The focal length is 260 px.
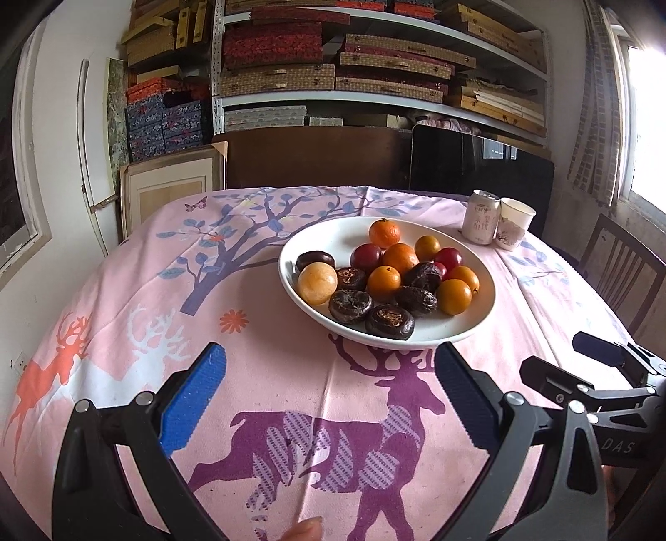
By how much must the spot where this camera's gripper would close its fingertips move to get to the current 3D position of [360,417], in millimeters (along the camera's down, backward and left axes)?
(73, -40, -24)

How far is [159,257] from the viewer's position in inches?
13.10

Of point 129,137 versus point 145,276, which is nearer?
point 145,276

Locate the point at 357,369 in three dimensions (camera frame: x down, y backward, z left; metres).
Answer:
(0.081, -0.207, -0.024)

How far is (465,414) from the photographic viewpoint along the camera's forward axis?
0.075 metres

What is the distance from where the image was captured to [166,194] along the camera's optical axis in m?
1.040

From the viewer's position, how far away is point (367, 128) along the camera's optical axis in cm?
103.5

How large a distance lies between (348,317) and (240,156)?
1.122 meters

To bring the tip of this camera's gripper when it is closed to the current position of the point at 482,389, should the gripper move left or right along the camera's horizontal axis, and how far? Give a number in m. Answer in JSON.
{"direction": "right", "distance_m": 0.053}

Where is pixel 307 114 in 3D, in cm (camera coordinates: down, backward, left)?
(-77.8, -107.4, 10.7)

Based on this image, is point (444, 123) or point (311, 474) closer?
point (311, 474)

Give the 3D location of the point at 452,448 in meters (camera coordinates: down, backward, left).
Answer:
(0.130, -0.141, -0.091)

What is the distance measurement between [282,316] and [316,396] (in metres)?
0.096

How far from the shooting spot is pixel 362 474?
132 mm

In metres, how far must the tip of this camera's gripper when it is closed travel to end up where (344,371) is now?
0.090

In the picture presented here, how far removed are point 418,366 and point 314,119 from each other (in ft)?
3.890

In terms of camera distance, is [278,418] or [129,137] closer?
[278,418]

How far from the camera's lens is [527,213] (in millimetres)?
335

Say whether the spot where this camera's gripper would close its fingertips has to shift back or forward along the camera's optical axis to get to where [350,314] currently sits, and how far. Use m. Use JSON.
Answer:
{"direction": "forward", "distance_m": 0.091}

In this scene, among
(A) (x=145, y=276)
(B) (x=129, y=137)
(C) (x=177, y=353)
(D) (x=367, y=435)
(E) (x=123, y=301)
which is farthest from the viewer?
(B) (x=129, y=137)

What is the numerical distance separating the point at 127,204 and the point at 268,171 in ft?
2.649

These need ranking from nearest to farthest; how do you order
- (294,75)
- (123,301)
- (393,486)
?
(393,486) → (123,301) → (294,75)

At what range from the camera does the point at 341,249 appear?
0.354 m

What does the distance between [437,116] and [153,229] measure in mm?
1327

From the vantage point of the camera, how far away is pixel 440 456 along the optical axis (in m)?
0.137

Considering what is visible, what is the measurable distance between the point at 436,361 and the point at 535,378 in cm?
7.3

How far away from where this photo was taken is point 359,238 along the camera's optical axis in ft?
1.232
